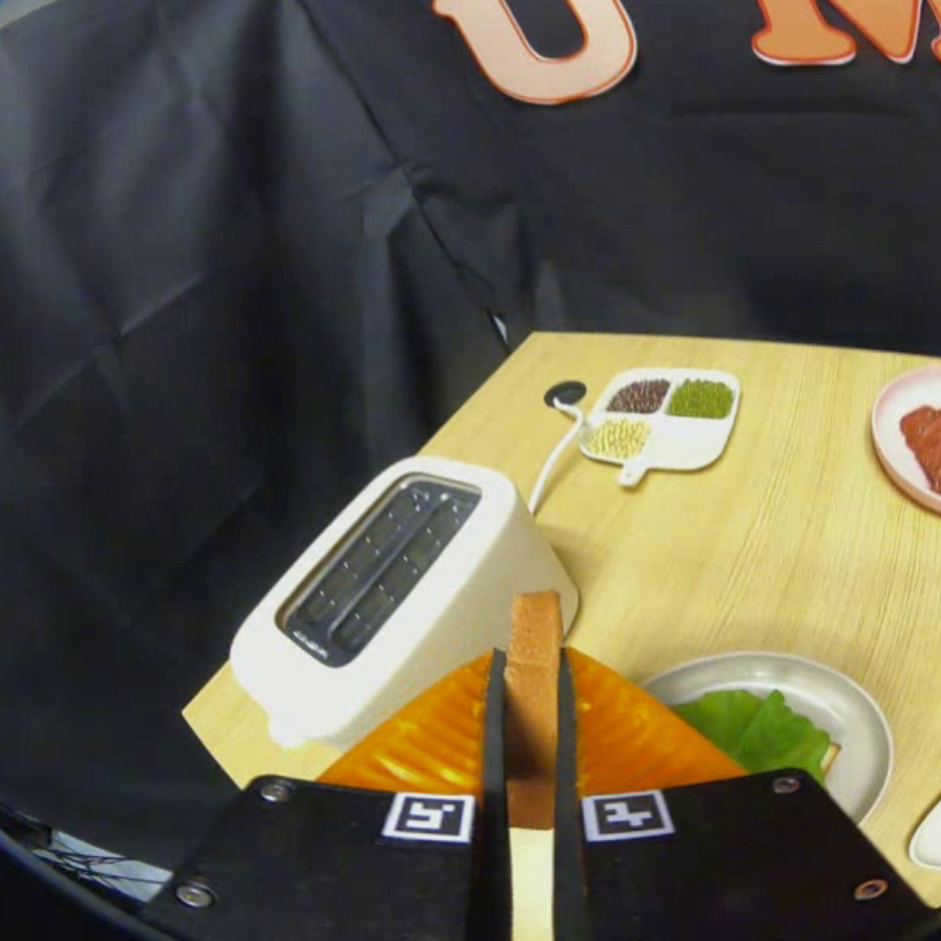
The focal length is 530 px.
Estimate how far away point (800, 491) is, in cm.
41.7
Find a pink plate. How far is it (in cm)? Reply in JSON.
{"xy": [927, 387], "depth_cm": 42.0}
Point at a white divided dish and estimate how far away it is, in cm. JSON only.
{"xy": [685, 440], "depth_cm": 49.5}
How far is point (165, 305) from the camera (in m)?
0.64
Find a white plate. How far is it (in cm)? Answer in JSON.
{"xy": [819, 691], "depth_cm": 26.0}
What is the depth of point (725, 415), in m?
0.50
